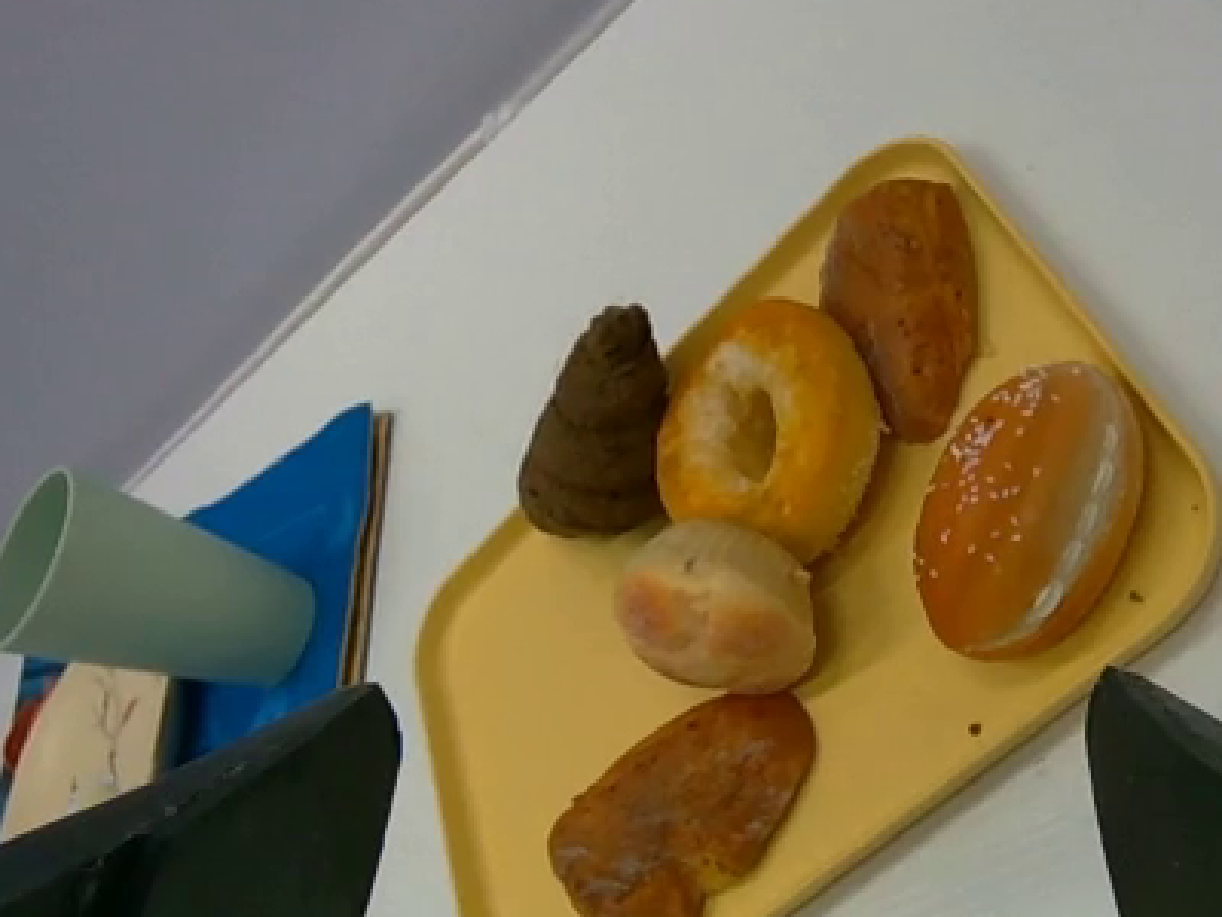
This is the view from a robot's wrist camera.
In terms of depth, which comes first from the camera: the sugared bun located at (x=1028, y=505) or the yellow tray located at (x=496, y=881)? the sugared bun
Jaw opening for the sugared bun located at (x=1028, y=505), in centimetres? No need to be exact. 5 cm
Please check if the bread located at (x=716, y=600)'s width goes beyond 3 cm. yes
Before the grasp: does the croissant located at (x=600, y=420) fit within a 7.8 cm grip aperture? yes
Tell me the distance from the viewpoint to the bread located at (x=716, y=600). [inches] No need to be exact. 14 in
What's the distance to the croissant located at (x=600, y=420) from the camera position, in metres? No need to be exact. 0.41 m
